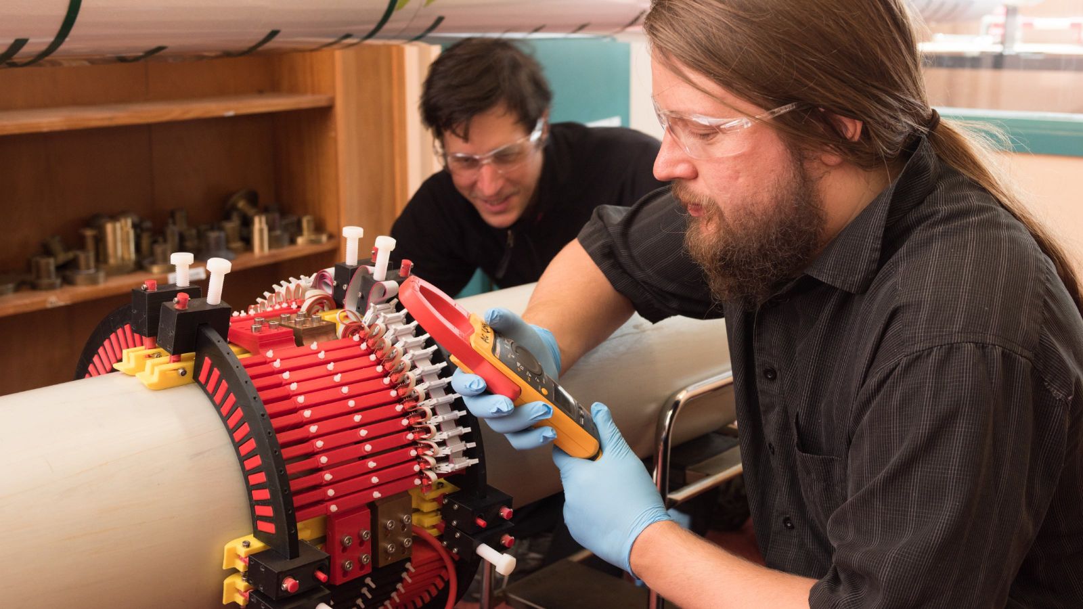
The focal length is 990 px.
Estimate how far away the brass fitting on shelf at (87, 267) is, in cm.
218.8
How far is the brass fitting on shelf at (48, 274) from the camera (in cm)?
214.8
